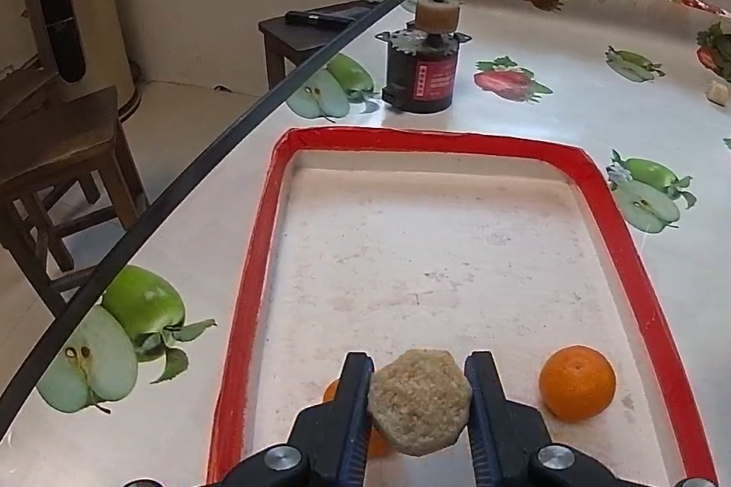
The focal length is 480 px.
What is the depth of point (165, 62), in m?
1.77
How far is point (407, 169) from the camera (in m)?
0.32
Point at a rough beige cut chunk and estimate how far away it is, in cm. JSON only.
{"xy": [421, 394], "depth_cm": 10.3}
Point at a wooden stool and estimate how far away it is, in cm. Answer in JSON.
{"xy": [76, 139], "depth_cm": 79.4}
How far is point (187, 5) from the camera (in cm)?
154.2
